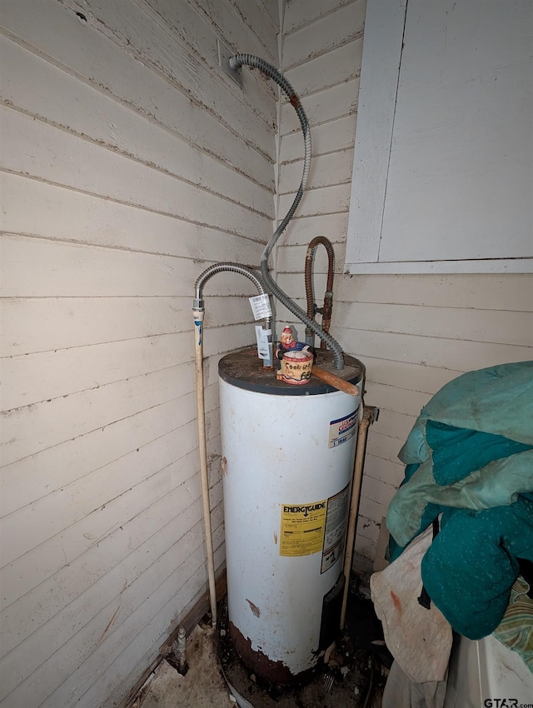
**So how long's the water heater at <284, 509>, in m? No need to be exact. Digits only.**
1.23

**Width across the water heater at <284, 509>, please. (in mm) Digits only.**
452

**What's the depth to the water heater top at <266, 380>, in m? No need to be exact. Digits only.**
1.16

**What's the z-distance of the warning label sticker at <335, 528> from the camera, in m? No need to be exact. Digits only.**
1.31

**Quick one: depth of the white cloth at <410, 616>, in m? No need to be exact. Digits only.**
1.00

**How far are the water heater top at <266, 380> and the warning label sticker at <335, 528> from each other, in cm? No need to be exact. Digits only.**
66

